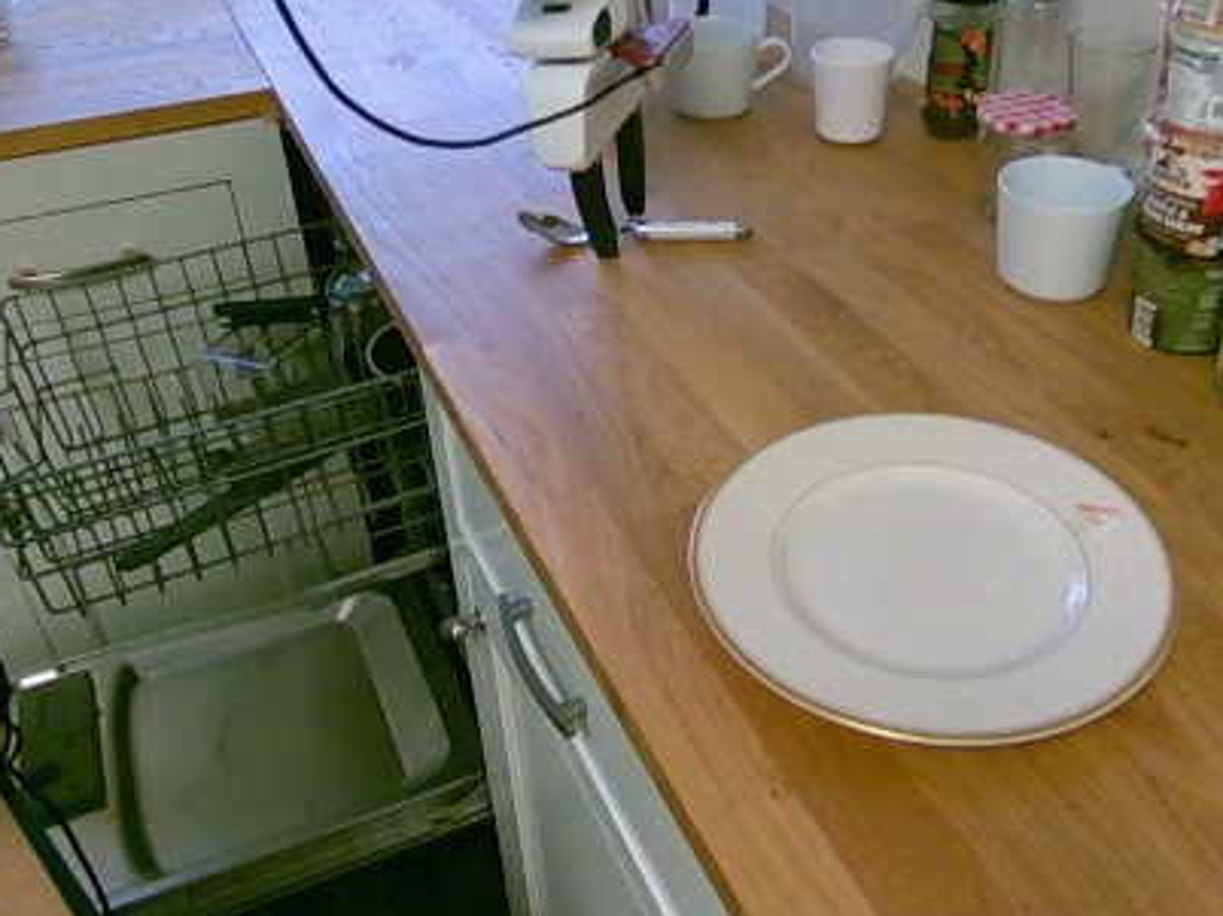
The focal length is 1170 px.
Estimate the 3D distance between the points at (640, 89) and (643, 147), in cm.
5.4
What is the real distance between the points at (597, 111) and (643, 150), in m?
0.127
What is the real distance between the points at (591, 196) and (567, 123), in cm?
8.6
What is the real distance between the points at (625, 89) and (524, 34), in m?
0.119
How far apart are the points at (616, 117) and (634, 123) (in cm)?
6.9
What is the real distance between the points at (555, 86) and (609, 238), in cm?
14.7
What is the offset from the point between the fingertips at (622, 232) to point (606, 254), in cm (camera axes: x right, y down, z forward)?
-0.8, 2.2, -4.1
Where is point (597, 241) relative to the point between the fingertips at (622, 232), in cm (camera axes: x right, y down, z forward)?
-1.5, 1.3, -4.8
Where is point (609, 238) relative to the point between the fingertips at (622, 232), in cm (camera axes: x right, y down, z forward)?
-0.4, 1.1, -5.3
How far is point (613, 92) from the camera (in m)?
0.894
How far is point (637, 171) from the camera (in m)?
0.994
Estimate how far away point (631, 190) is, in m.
1.005
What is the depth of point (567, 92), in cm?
82.0
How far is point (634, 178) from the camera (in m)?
0.998
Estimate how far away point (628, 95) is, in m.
0.926
